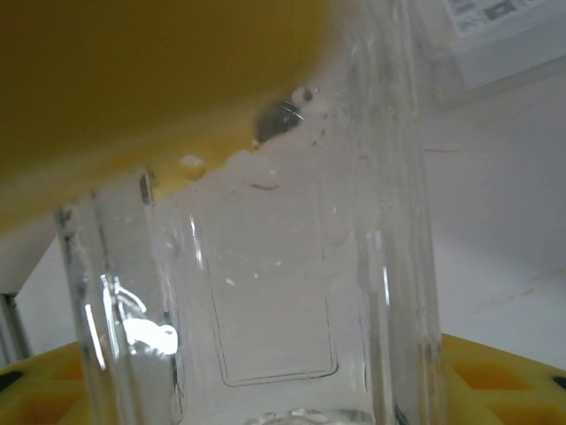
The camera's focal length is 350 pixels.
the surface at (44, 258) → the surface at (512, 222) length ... 597 millimetres.
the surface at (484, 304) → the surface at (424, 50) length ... 177 millimetres.
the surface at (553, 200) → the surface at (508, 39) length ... 106 millimetres.
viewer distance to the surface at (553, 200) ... 212 millimetres.
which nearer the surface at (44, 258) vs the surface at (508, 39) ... The surface at (508, 39).
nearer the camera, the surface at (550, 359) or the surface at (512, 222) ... The surface at (550, 359).
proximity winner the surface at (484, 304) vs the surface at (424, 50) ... The surface at (484, 304).
